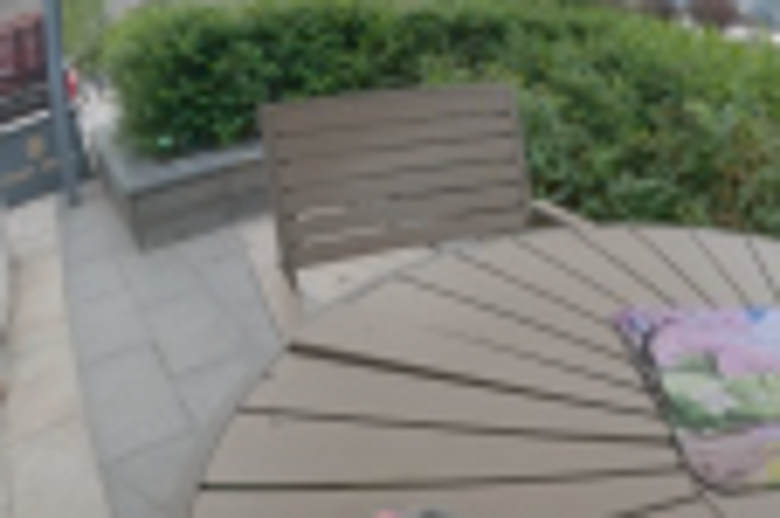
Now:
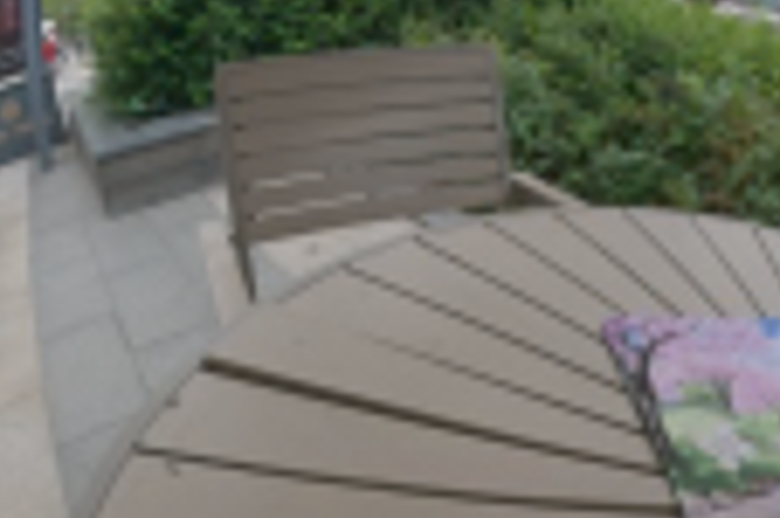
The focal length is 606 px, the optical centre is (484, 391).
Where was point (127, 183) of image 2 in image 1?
[159, 218]
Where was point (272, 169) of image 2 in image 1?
[314, 200]
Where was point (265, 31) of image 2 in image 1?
[287, 71]
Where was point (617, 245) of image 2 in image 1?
[625, 255]
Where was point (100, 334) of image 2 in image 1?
[139, 362]
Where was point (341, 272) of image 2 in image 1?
[394, 280]
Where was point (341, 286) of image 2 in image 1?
[395, 290]
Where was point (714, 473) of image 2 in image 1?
[704, 416]
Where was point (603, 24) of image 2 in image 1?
[615, 56]
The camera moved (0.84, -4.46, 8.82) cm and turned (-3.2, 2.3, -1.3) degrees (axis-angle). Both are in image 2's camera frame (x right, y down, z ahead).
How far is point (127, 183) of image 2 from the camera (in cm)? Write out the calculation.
In image 1: (159, 218)
Lens distortion: too large to triangulate
Estimated depth ≈ 243.6 cm
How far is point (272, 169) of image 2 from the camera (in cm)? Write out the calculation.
In image 1: (314, 200)
Lens distortion: too large to triangulate
Estimated depth ≈ 85.7 cm
